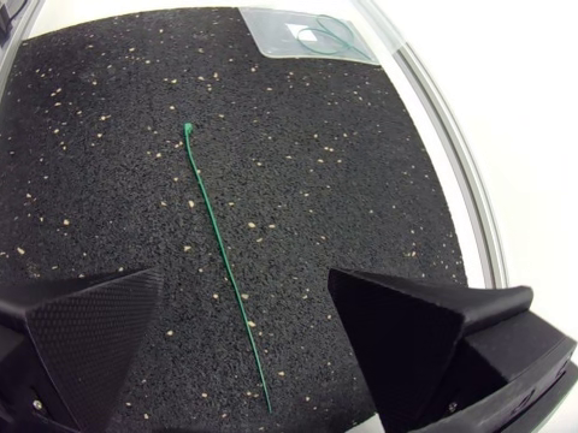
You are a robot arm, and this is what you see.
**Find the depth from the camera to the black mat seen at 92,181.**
About 0.206 m.

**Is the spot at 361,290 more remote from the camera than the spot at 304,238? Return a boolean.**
false

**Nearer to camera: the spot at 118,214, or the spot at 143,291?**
the spot at 143,291

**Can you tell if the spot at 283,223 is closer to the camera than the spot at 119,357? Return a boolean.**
false

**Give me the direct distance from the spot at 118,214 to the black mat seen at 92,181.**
Roughly 0.045 m.

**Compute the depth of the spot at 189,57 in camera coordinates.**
Somewhere near 0.279 m.

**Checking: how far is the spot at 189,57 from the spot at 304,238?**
Approximately 0.256 m.

